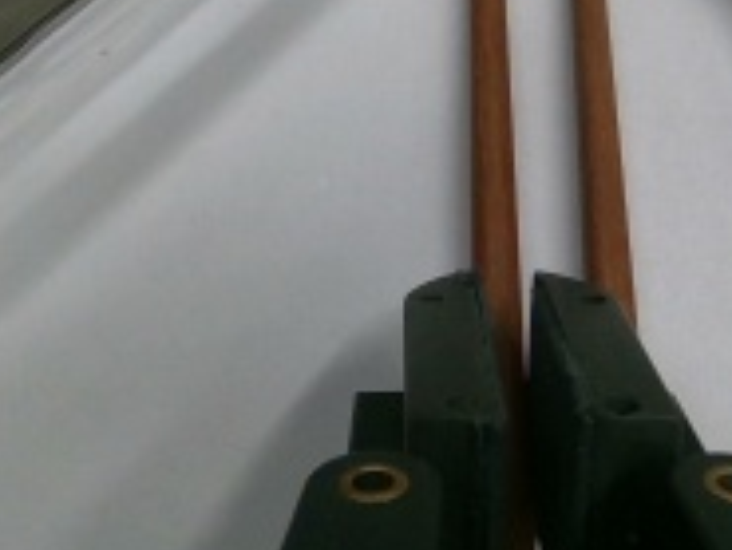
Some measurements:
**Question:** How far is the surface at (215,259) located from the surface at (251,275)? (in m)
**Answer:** 0.006 m.

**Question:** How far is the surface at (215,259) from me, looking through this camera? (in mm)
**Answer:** 123 mm.

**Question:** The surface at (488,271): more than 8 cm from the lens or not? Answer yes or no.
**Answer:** Yes.

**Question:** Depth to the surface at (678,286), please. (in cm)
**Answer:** 12.0 cm.

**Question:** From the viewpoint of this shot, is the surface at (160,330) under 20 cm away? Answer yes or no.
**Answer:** Yes.

